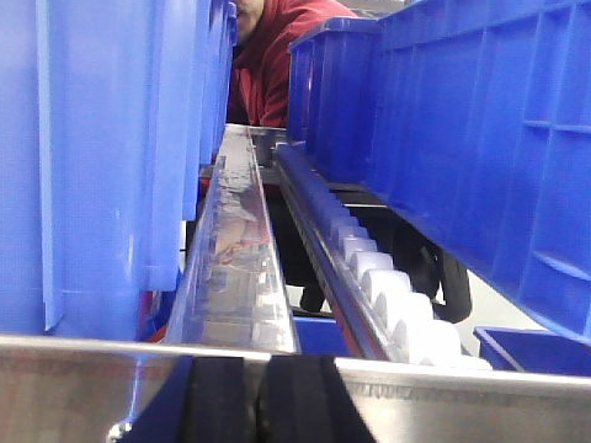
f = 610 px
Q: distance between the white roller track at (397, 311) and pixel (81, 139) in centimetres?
13.3 centimeters

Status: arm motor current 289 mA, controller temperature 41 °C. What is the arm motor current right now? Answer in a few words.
289 mA

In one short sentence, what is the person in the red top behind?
The person is behind the blue plastic bins and the metal rack.

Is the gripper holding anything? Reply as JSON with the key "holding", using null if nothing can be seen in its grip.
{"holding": null}

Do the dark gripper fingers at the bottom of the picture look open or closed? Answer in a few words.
Closed, or nearly so.

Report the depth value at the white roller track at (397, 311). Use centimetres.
24.2 centimeters

